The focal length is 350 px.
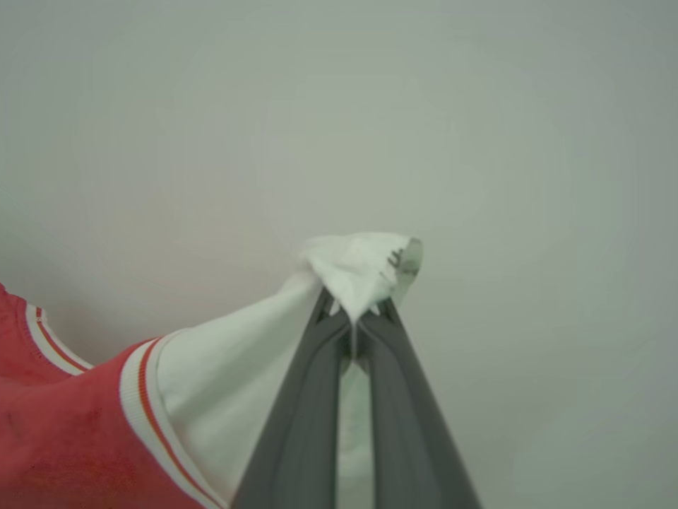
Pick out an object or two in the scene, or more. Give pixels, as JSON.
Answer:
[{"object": "white sleeve", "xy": [232, 375]}, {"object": "small label", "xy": [405, 257]}]

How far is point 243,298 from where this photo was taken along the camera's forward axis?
27.7 centimetres

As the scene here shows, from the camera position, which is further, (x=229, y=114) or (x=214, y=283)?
(x=214, y=283)

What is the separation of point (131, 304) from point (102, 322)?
40 mm

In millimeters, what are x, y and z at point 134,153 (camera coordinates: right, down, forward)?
(-150, -75, 254)

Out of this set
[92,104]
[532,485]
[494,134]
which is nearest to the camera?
[494,134]

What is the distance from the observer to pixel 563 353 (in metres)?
0.253

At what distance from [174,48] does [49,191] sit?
0.510 feet

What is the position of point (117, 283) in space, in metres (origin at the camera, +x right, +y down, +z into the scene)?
(-0.185, 0.024, 0.290)

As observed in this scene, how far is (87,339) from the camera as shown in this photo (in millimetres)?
318

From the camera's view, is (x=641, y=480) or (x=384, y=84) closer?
(x=384, y=84)

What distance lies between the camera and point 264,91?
23.1cm

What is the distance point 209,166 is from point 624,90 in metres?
0.283

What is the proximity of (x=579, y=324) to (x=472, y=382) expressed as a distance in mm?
90

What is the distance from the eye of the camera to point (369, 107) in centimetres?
22.3

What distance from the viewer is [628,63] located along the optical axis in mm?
204

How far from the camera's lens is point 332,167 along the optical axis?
0.235 metres

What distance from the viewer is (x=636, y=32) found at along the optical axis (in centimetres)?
19.9
